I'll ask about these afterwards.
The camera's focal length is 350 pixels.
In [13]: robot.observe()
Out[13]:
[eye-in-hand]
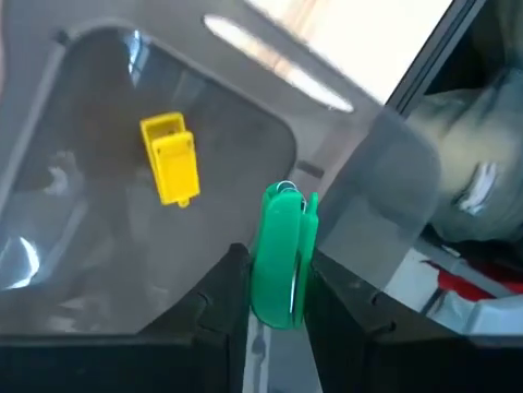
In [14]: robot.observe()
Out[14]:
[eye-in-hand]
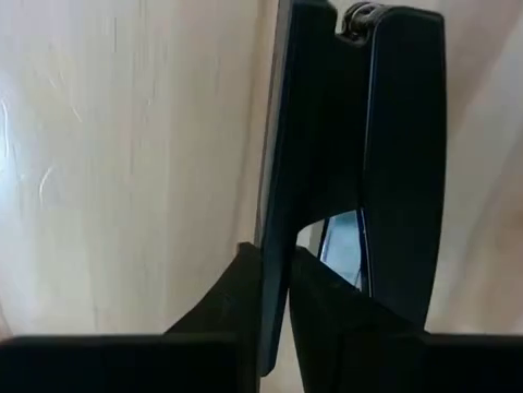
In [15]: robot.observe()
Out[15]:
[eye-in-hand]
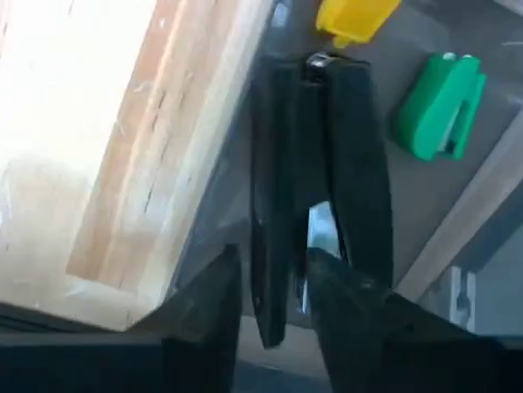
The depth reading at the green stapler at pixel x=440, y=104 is 5.9in.
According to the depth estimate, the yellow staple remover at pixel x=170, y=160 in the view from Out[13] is 6.0in from the camera.
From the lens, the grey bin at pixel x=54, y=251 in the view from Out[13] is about 6.6in away.
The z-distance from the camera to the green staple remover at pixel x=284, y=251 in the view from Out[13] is 3.7in.
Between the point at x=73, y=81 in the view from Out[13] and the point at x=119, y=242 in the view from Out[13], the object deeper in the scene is the point at x=119, y=242 in the view from Out[13].
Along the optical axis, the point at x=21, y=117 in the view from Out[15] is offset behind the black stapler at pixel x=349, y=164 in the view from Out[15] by 1.2in.
